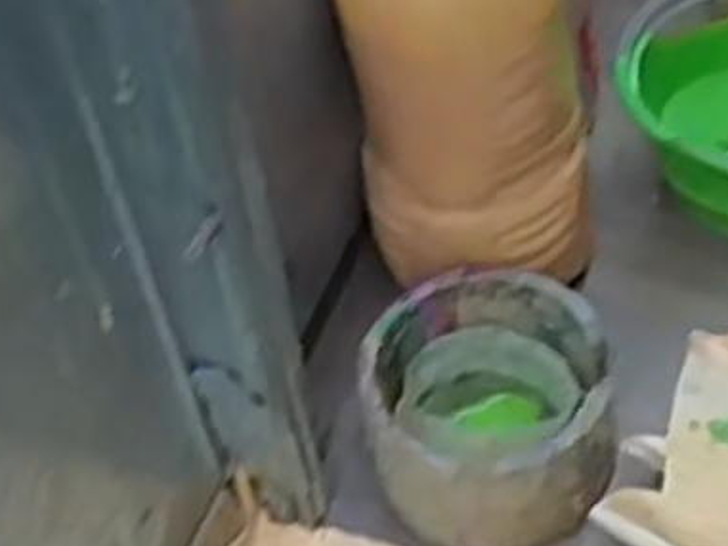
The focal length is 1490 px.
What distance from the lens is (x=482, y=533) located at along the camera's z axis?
1.677 ft

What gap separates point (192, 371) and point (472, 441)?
98 mm

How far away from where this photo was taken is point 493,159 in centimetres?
52.0

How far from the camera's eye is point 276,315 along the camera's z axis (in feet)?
1.496

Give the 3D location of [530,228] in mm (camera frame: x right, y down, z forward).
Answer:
(61, -16, 544)

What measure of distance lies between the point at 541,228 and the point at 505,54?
3.16 inches

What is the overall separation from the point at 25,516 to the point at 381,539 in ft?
0.615

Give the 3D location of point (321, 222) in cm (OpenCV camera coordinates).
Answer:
(-1.6, -1.9, 56.0)

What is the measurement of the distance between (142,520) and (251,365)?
64 mm

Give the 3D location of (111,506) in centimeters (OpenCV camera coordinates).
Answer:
(-7.8, 7.3, 46.3)

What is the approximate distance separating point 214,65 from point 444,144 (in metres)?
0.156

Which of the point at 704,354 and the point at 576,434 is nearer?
the point at 576,434

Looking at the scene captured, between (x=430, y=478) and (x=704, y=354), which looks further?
(x=704, y=354)

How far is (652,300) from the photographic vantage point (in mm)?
605

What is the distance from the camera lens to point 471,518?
0.507 metres

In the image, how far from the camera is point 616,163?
64.9 cm

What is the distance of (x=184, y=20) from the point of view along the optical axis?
14.29 inches

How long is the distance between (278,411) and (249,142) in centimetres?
12.0

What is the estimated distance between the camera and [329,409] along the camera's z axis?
1.823 ft

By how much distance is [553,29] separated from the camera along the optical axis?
0.517 meters
